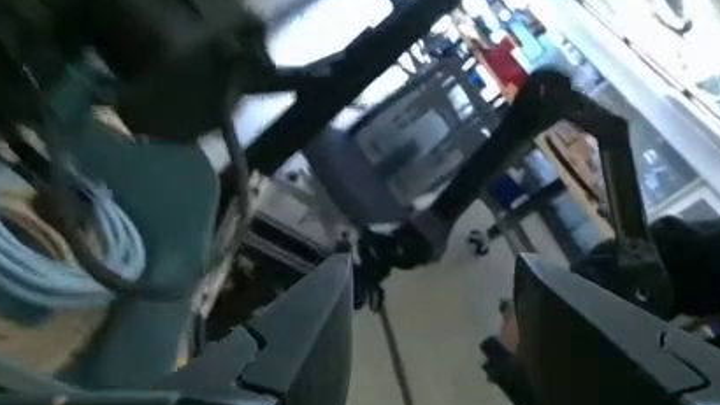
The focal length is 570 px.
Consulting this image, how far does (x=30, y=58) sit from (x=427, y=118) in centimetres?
278.7

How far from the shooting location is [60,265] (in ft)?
1.299

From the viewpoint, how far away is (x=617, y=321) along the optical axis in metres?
0.076

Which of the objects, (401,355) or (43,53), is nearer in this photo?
(43,53)

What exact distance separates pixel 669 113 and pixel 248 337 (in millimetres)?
5599

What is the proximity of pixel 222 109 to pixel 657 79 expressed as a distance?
5.421 m

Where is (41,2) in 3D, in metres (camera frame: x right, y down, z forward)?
(-0.145, -0.091, 0.258)

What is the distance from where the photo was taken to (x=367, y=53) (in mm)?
531

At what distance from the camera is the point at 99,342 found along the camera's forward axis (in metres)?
0.409

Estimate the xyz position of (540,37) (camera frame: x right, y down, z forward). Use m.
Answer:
(1.634, -1.500, 5.037)

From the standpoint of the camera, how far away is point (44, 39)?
263 mm

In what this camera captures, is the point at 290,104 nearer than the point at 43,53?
No

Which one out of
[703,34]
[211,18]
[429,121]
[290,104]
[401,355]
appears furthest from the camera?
[703,34]

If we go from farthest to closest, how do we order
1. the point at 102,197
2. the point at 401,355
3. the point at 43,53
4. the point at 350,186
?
the point at 401,355 > the point at 350,186 > the point at 102,197 > the point at 43,53

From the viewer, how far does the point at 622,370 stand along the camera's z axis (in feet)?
0.221

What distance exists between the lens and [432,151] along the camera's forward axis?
2841mm

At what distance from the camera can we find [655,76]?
4864 millimetres

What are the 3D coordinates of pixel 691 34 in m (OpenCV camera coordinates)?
(2.842, -1.447, 4.695)

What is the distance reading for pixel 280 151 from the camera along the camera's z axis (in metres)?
0.598

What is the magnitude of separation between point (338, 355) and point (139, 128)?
19.6 centimetres

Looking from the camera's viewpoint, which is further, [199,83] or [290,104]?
[290,104]

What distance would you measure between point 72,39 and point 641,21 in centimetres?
546.9

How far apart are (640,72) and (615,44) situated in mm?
331
